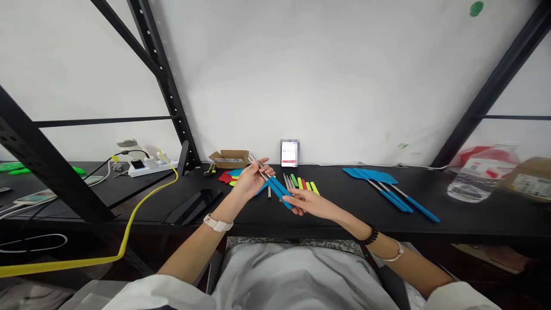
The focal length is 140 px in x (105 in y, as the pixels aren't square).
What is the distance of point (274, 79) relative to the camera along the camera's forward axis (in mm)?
527

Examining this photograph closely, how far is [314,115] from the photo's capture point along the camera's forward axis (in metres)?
0.576

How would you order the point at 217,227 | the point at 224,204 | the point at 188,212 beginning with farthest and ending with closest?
the point at 188,212 > the point at 224,204 > the point at 217,227

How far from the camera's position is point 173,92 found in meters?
0.518

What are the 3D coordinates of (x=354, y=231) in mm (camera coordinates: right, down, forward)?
(137, 181, 245)

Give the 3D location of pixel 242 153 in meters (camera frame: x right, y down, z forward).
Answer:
(-0.175, -0.011, 0.668)

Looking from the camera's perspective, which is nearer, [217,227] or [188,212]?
[217,227]

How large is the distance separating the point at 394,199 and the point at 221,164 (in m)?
0.638

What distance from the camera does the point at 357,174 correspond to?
1.789 ft

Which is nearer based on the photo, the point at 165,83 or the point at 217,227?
the point at 217,227

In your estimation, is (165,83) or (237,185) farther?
(165,83)

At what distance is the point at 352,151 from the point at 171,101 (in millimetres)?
805

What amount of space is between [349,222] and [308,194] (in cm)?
9.2

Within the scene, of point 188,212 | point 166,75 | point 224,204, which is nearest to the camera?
point 224,204

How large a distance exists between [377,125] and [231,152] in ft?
2.222

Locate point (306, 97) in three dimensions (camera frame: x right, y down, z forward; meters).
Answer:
(0.114, -0.311, 0.552)

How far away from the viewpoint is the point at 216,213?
26.0cm

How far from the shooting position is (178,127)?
0.595 metres

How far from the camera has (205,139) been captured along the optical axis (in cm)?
65.1

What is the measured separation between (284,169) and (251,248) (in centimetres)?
37.7

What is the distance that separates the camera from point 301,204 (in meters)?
0.270

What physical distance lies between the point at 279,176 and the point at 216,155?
34.4 cm

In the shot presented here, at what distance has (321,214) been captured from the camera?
0.256 metres
